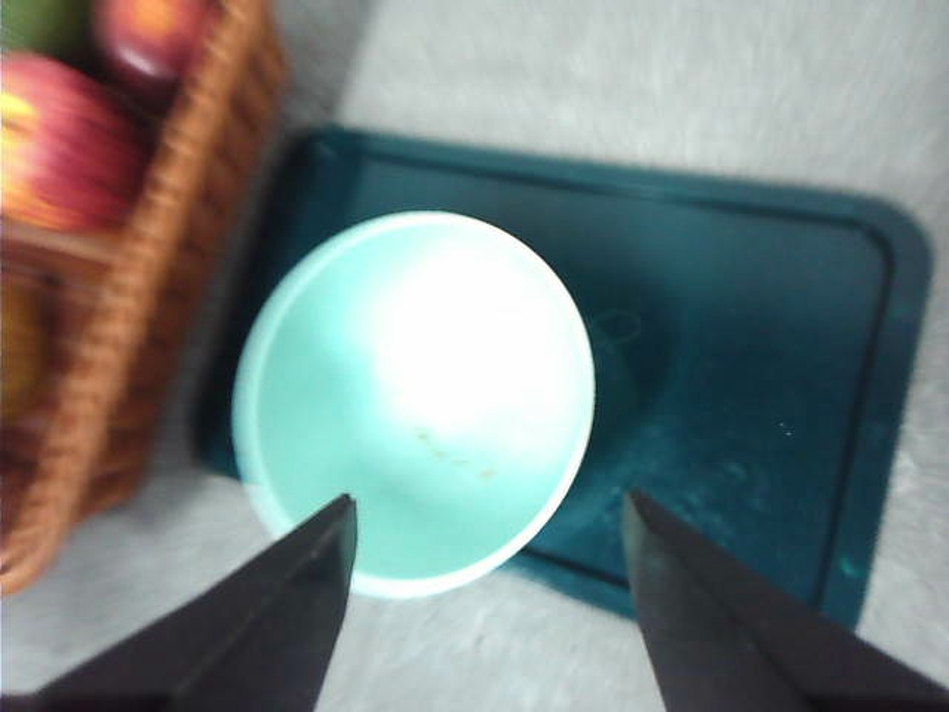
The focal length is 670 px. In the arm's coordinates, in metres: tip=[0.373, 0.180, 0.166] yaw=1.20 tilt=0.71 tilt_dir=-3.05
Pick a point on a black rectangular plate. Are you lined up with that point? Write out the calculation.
Black rectangular plate: pixel (773, 373)
Going straight down, the gripper lands at: (613, 521)
Offset right in the picture ≈ 0.058 m
Offset up in the picture ≈ 0.050 m
Picture right, in the arm's axes = (cos(yaw), sin(yaw)) = (cos(1.20), sin(1.20)) = (0.362, 0.932)
Picture up, in the arm's axes = (-sin(yaw), cos(yaw)) = (-0.932, 0.362)
Move = offset right × picture right + offset up × picture up = 0.058 × (0.362, 0.932) + 0.050 × (-0.932, 0.362) = (-0.026, 0.072) m
Target = tip + move = (0.373, 0.180) + (-0.026, 0.072) = (0.347, 0.252) m
Length of the move = √((-0.026)² + 0.072²) = 0.077 m
Lined up (within 0.02 m)? 0.077 ≥ 0.02, so no
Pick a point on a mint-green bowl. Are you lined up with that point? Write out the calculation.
Mint-green bowl: pixel (417, 399)
Going straight down, the gripper lands at: (613, 521)
Offset right in the picture ≈ -0.074 m
Offset up in the picture ≈ 0.046 m
Picture right, in the arm's axes = (cos(yaw), sin(yaw)) = (cos(1.20), sin(1.20)) = (0.362, 0.932)
Picture up, in the arm's axes = (-sin(yaw), cos(yaw)) = (-0.932, 0.362)
Move = offset right × picture right + offset up × picture up = -0.074 × (0.362, 0.932) + 0.046 × (-0.932, 0.362) = (-0.070, -0.052) m
Target = tip + move = (0.373, 0.180) + (-0.070, -0.052) = (0.303, 0.128) m
Length of the move = √((-0.070)² + (-0.052)²) = 0.087 m
Lined up (within 0.02 m)? 0.087 ≥ 0.02, so no
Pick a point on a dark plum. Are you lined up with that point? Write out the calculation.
Dark plum: pixel (149, 31)
Going straight down, the gripper lands at: (613, 521)
Offset right in the picture ≈ -0.161 m
Offset up in the picture ≈ 0.185 m
Picture right, in the arm's axes = (cos(yaw), sin(yaw)) = (cos(1.20), sin(1.20)) = (0.362, 0.932)
Picture up, in the arm's axes = (-sin(yaw), cos(yaw)) = (-0.932, 0.362)
Move = offset right × picture right + offset up × picture up = -0.161 × (0.362, 0.932) + 0.185 × (-0.932, 0.362) = (-0.231, -0.083) m
Target = tip + move = (0.373, 0.180) + (-0.231, -0.083) = (0.142, 0.097) m
Length of the move = √((-0.231)² + (-0.083)²) = 0.245 m
Lined up (within 0.02 m)? 0.245 ≥ 0.02, so no
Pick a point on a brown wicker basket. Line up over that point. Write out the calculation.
Brown wicker basket: pixel (149, 297)
Going straight down, the gripper lands at: (613, 521)
Offset right in the picture ≈ -0.160 m
Offset up in the picture ≈ 0.080 m
Picture right, in the arm's axes = (cos(yaw), sin(yaw)) = (cos(1.20), sin(1.20)) = (0.362, 0.932)
Picture up, in the arm's axes = (-sin(yaw), cos(yaw)) = (-0.932, 0.362)
Move = offset right × picture right + offset up × picture up = -0.160 × (0.362, 0.932) + 0.080 × (-0.932, 0.362) = (-0.132, -0.120) m
Target = tip + move = (0.373, 0.180) + (-0.132, -0.120) = (0.241, 0.060) m
Length of the move = √((-0.132)² + (-0.120)²) = 0.178 m
Lined up before the move (within 0.02 m)? 0.178 ≥ 0.02, so no
